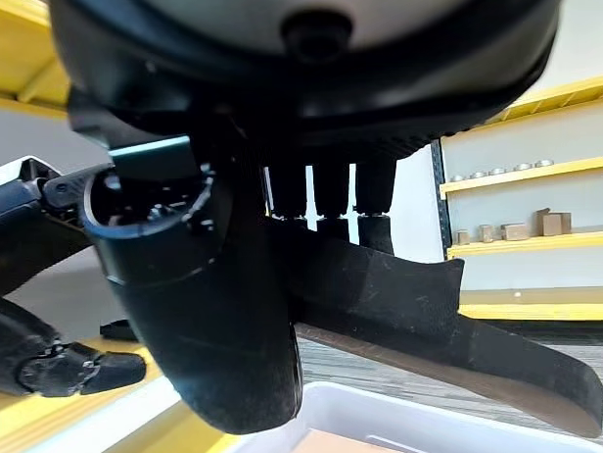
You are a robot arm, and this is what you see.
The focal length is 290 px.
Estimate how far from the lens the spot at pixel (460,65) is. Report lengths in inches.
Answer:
It's roughly 2.0in from the lens.
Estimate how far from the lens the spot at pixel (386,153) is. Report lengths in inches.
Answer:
It's roughly 3.3in from the lens.
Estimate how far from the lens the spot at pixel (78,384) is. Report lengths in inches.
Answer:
It's roughly 6.8in from the lens.
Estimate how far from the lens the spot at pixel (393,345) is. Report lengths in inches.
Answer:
It's roughly 3.4in from the lens.
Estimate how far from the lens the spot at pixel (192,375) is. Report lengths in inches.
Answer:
It's roughly 2.9in from the lens.
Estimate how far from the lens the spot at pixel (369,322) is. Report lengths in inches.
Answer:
It's roughly 3.3in from the lens.
